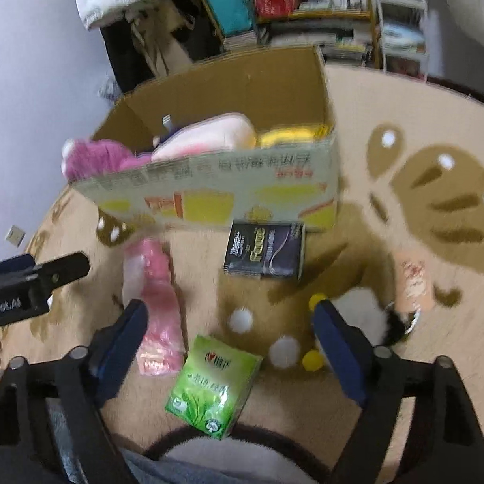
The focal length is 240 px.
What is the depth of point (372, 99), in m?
0.263
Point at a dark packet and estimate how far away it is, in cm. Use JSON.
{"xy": [259, 248], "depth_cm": 19.9}
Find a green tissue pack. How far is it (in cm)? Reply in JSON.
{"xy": [208, 396], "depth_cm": 15.1}
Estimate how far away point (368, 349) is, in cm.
7.0
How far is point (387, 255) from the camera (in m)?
0.175
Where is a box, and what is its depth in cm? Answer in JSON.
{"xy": [276, 86], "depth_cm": 22.0}
